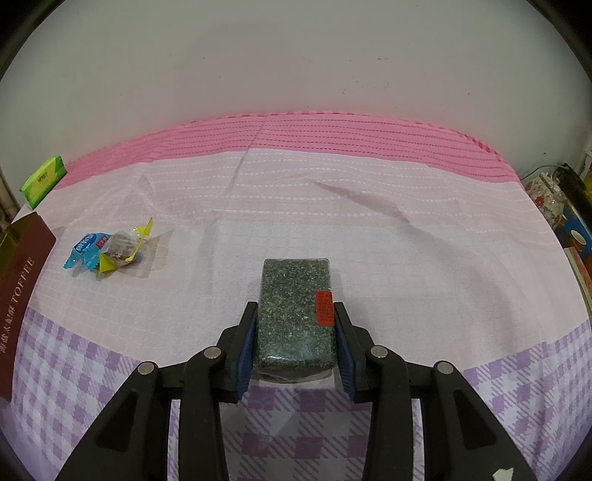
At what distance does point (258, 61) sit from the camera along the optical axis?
26.6cm

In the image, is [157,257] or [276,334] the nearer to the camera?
[276,334]

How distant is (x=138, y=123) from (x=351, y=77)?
41.5 centimetres

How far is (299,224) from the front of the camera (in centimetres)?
16.8

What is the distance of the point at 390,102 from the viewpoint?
11.97 inches

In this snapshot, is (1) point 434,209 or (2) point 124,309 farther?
(1) point 434,209

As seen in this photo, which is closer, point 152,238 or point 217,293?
point 217,293

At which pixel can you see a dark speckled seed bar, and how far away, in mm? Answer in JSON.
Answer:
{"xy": [296, 315], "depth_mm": 98}

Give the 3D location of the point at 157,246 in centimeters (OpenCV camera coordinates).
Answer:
(-10.8, -0.5, 15.7)

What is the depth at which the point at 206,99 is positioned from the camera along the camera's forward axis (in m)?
0.31

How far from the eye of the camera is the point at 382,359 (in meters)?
0.07

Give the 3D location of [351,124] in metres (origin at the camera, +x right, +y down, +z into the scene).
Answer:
(0.089, -0.197, 0.301)

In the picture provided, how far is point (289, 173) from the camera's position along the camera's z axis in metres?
0.21

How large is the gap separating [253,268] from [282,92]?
0.32 m

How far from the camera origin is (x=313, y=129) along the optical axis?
0.29 m

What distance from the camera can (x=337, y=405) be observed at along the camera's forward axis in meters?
0.09

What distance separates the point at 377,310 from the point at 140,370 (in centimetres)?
12.1

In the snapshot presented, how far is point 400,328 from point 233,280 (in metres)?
0.10
